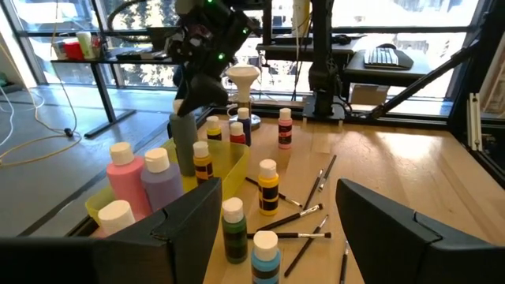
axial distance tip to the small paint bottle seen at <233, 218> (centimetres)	18
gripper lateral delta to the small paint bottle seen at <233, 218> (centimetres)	left: 4
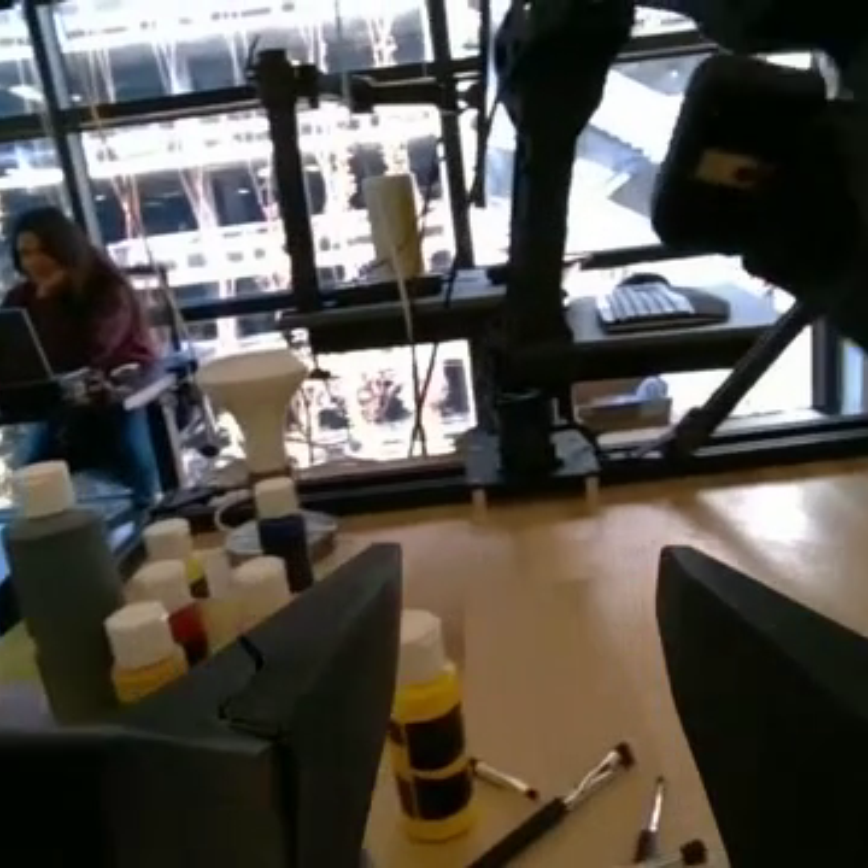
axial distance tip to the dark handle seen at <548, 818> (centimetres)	17
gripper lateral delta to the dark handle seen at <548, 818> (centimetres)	right: 3
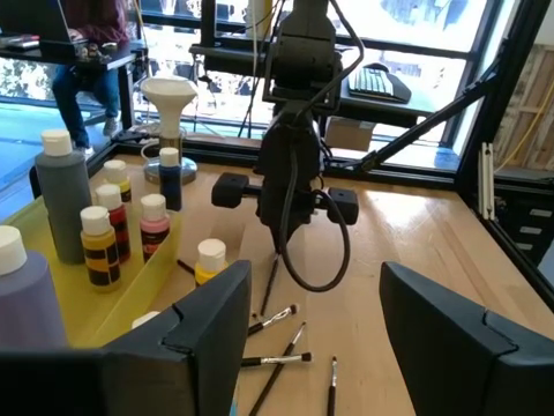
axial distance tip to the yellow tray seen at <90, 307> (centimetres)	25
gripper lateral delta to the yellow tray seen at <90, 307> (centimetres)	left: 22
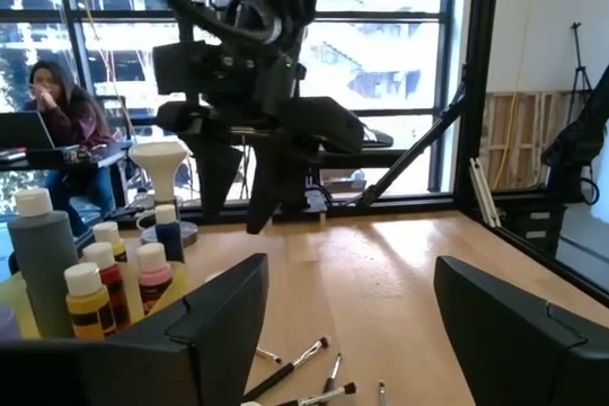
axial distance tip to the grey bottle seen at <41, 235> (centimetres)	22
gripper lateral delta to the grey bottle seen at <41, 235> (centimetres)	left: 28
